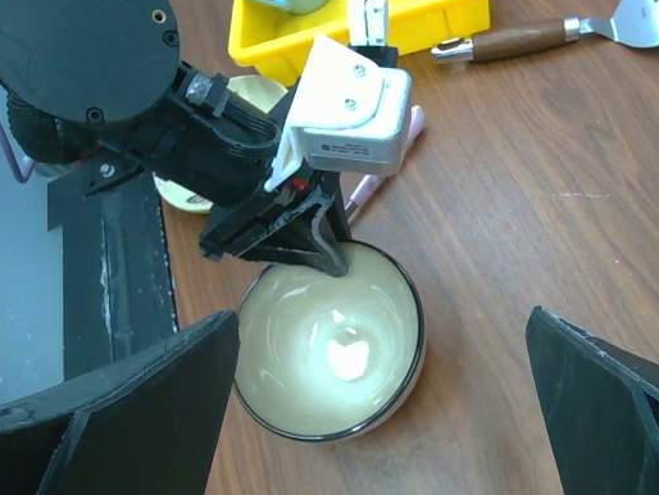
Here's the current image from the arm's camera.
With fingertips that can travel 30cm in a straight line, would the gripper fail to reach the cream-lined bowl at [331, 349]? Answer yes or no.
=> No
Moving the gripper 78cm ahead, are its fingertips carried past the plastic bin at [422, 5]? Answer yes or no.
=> Yes
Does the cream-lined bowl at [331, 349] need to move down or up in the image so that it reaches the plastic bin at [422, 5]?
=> Up
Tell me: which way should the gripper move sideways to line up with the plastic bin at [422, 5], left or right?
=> Right
